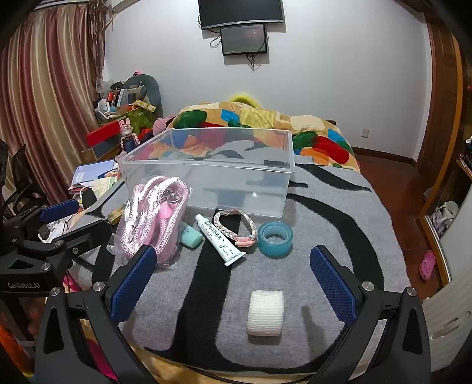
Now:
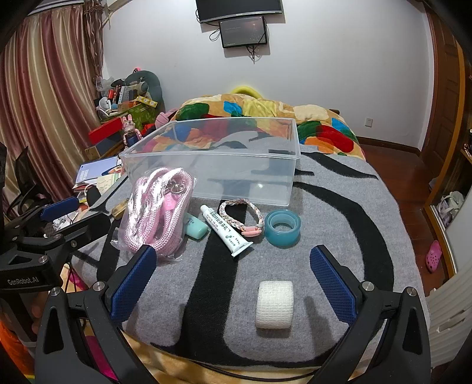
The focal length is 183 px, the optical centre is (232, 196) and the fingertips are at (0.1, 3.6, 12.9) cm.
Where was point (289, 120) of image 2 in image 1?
[285, 132]
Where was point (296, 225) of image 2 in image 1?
[288, 237]
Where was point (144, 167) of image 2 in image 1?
[140, 174]
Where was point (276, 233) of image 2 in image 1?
[269, 244]
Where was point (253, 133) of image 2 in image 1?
[249, 143]
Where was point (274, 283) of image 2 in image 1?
[266, 293]
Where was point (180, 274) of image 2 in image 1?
[174, 282]
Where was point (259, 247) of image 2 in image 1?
[252, 258]
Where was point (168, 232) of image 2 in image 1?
[163, 240]
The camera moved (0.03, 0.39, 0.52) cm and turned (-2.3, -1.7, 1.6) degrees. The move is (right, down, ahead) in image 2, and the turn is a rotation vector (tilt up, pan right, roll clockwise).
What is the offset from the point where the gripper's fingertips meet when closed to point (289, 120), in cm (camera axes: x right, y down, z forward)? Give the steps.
Match in image 1: (285, 132)
Lens distortion: too large to triangulate
Depth ≈ 29.5 cm
Right of the camera ≈ 10.3 cm
Down from the camera ≈ -13.4 cm
Offset = (right, down, depth) - fingertips = (10.3, -13.4, 29.5) - (0.1, 3.6, 12.9) = (10.2, -17.0, 16.6) cm
Would the fingertips close on that exact spot? no
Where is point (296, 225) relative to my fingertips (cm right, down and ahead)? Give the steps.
Match in image 1: (288, 237)
Lens distortion: small
With the camera's turn undone = (288, 237) rotated by (2.3, 1.7, -1.6) degrees = (295, 228)
Shift in y = 228 - 225 = 3 px, too small to triangulate
Depth ≈ 17.9 cm
Right of the camera ≈ 6.6 cm
Down from the camera ≈ 3.0 cm
Offset = (right, down, depth) - fingertips = (6.6, 3.0, 17.9) - (0.1, 3.6, 12.9) = (6.5, -0.6, 5.0) cm
Would the fingertips close on that exact spot? no
